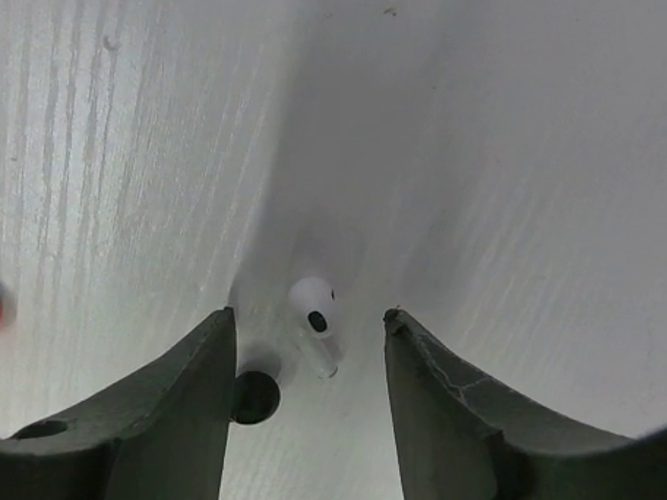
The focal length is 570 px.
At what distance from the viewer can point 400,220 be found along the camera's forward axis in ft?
0.47

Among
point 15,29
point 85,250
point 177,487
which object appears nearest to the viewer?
point 177,487

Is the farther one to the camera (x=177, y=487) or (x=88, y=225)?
(x=88, y=225)

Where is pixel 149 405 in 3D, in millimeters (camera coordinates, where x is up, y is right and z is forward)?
(-23, -27, 84)

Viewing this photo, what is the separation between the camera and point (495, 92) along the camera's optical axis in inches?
5.22

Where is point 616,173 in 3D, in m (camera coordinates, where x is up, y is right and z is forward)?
(0.019, 0.070, 0.143)

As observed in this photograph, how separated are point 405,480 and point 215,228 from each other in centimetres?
7.4

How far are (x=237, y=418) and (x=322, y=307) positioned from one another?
0.04 meters

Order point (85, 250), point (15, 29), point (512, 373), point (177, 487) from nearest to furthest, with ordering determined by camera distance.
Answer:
point (177, 487)
point (15, 29)
point (85, 250)
point (512, 373)

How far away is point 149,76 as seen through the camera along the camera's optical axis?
0.415ft

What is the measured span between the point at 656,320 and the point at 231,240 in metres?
0.12

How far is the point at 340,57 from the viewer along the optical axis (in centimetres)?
12.7

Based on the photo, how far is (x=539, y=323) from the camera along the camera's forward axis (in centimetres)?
16.0

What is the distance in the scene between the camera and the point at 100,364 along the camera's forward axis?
0.16 metres

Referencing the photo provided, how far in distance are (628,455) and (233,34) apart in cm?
11.2

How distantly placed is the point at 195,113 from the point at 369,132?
0.133 feet

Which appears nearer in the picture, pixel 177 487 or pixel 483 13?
pixel 177 487

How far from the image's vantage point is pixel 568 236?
0.15 m

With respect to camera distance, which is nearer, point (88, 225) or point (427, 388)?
point (427, 388)

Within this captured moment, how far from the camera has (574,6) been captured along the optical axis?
0.413 feet

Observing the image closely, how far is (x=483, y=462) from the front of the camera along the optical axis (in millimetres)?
65

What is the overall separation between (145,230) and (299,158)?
0.04m

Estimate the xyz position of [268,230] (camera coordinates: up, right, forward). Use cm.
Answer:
(0.5, -1.6, 14.4)
